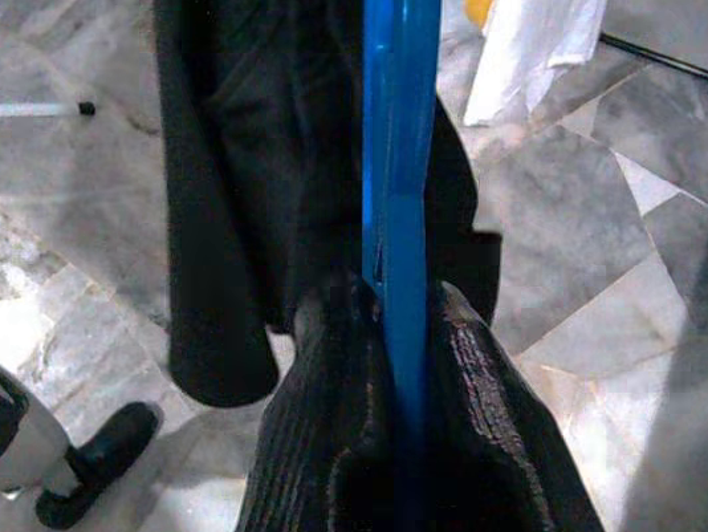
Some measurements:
Tell me: the blue bar seen at (401, 207) or the point at (696, 313), which is nearer the camera? The blue bar seen at (401, 207)
I'm trying to tell which is farther from the camera, the point at (650, 80) or the point at (127, 336). The point at (650, 80)
I want to know how far the point at (45, 312) is from the camera. 82.6 centimeters
camera to the point at (151, 365) distance pls 78.6 centimeters
Q: distance between the point at (125, 338) and the blue bar seen at (401, 207)? 81.9 centimeters
Give me the depth of the point at (581, 446). 74.7 centimeters
Is the point at (125, 338) less than 44 centimeters away from where the picture was taken? Answer yes or no. No
